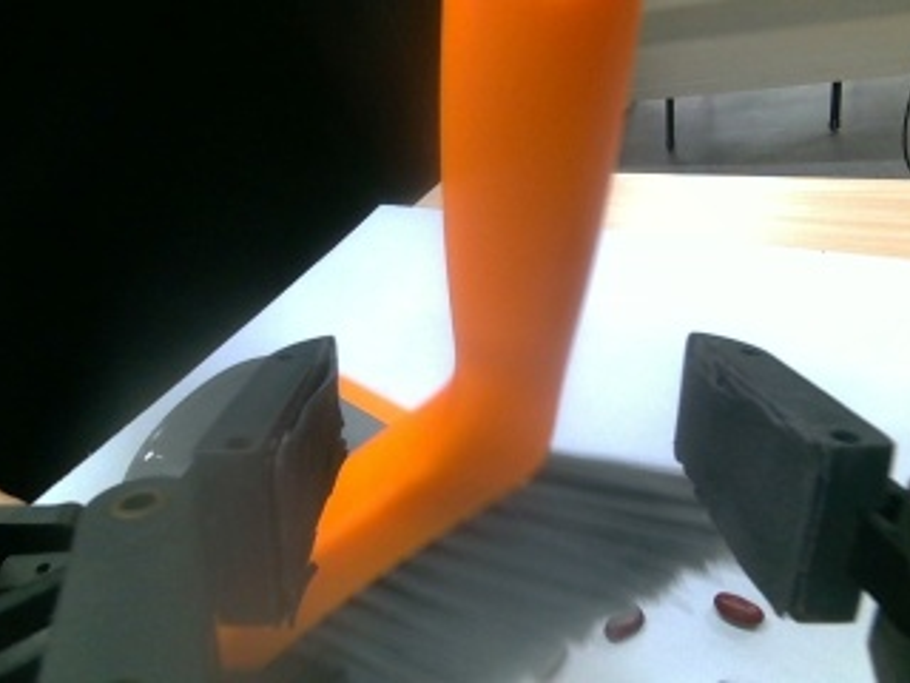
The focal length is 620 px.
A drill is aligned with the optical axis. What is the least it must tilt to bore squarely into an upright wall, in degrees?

37

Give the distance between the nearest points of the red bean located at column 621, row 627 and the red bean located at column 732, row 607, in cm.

2.5

